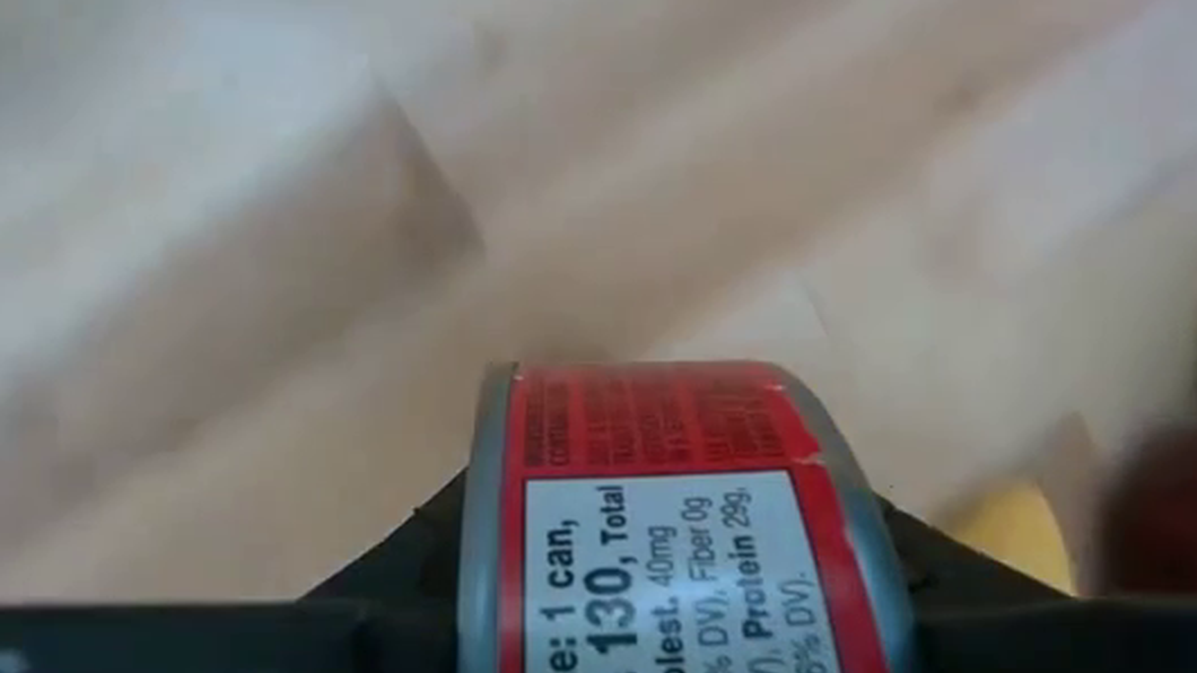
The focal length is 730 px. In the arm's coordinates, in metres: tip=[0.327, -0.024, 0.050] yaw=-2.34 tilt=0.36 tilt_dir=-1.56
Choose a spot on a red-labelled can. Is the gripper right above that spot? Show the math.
Red-labelled can: at (671, 531)
Spot straight below the gripper: (546, 381)
Error right in the image ≈ -0.013 m (measured parallel to the ground, though from here the point appears right of the landing spot)
Error up in the image ≈ 0.005 m (measured parallel to the ground, though from here the point appears below the landing spot)
Image right, in the arm's axes = (cos(yaw), sin(yaw)) = (cos(-2.34), sin(-2.34)) = (-0.696, -0.718)
Image up, in the arm's axes = (-sin(yaw), cos(yaw)) = (0.718, -0.696)
Move = error right × image right + error up × image up = -0.013 × (-0.696, -0.718) + 0.005 × (0.718, -0.696) = (0.013, 0.006) m
Target = tip + move = (0.327, -0.024) + (0.013, 0.006) = (0.340, -0.018) m
Length of the move = √(0.013² + 0.006²) = 0.014 m
Lined up (within 0.02 m)? 0.014 < 0.02, so yes
